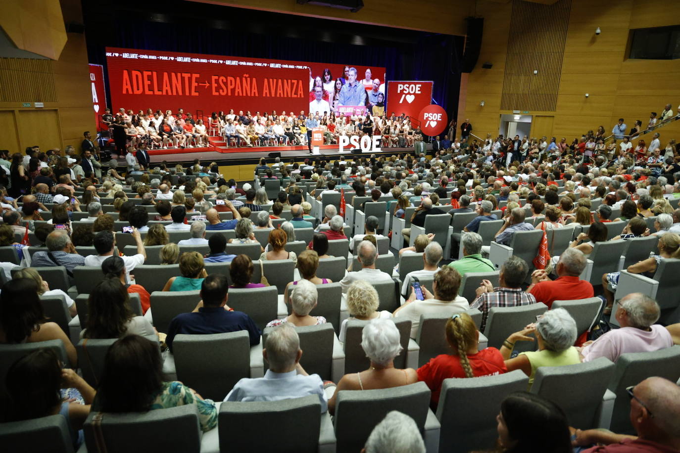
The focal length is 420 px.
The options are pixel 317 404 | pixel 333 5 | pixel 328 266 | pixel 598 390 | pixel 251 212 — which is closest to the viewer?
pixel 317 404

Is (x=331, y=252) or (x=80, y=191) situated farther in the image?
(x=80, y=191)

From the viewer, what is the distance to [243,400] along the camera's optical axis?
79.4 inches

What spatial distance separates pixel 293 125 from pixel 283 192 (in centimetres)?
1156

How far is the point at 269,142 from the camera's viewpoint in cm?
1683

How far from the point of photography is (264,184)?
385 inches

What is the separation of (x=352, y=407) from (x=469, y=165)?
11.5m

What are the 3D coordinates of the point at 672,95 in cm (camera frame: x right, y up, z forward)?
(1065, 421, 1340)

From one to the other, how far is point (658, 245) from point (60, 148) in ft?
43.5

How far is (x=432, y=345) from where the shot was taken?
9.19 feet

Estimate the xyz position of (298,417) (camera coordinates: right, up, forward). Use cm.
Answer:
(-18, -82, 180)

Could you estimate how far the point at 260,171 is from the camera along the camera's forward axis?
36.5ft

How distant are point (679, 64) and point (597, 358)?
15.5 metres

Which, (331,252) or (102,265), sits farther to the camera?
(331,252)

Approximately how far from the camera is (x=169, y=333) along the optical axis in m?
2.60

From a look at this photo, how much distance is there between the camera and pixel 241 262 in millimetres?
3135

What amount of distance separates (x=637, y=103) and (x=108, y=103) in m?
18.2

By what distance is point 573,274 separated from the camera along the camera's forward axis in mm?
3268

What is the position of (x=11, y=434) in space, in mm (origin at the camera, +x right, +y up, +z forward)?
(-1212, -770, 1543)

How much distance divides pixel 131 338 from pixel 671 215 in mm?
6031

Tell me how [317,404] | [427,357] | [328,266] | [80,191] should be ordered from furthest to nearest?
[80,191]
[328,266]
[427,357]
[317,404]

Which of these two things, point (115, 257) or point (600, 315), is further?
point (600, 315)

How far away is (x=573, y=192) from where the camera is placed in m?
7.12
